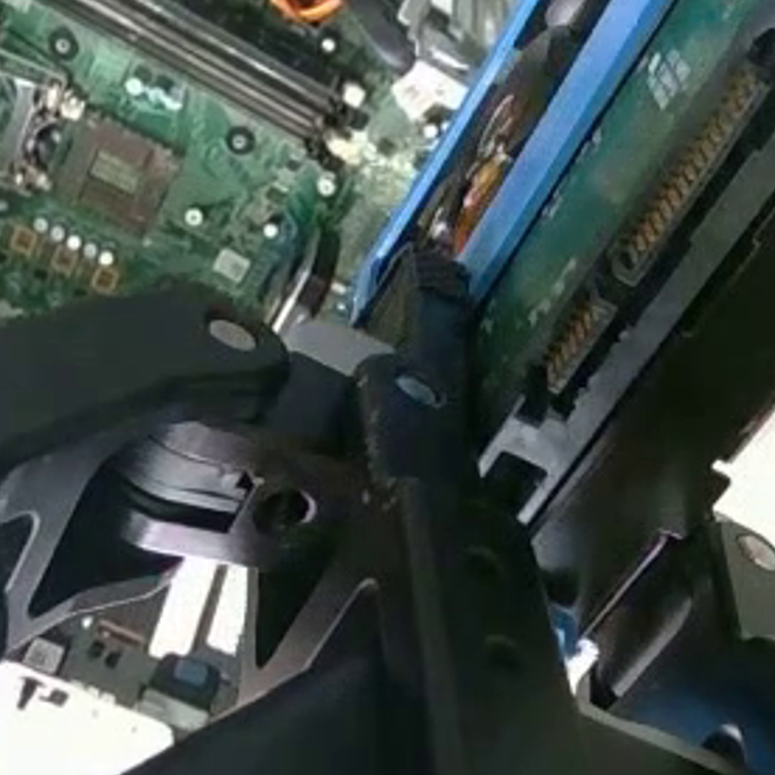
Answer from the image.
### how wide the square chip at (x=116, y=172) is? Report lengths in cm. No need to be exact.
4 cm.

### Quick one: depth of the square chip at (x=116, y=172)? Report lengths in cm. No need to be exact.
45 cm.

